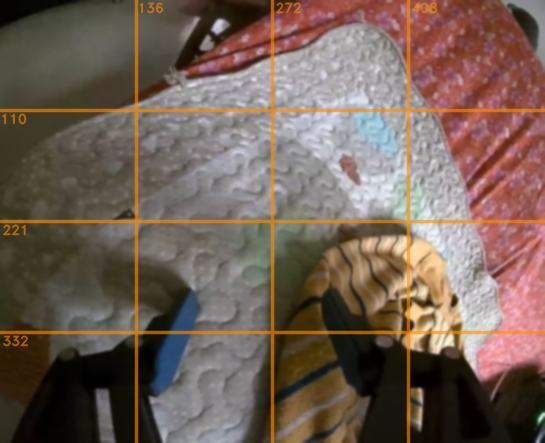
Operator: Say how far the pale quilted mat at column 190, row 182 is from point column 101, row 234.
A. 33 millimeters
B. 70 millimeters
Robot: B
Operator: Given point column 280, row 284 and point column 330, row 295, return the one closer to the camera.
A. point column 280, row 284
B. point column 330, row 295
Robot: B
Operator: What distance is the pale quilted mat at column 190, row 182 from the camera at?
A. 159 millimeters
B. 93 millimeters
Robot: A
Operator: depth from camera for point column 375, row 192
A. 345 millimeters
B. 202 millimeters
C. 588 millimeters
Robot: A
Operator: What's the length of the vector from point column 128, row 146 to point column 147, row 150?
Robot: 15 millimeters
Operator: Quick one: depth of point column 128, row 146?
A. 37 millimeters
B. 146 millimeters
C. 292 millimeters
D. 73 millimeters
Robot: B
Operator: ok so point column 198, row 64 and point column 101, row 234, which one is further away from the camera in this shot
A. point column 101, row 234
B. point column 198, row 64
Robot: B
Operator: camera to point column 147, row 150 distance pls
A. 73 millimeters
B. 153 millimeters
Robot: B
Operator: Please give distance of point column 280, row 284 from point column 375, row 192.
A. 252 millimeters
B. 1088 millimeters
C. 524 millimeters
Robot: A
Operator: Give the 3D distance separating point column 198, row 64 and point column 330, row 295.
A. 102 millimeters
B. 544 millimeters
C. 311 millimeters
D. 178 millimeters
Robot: C
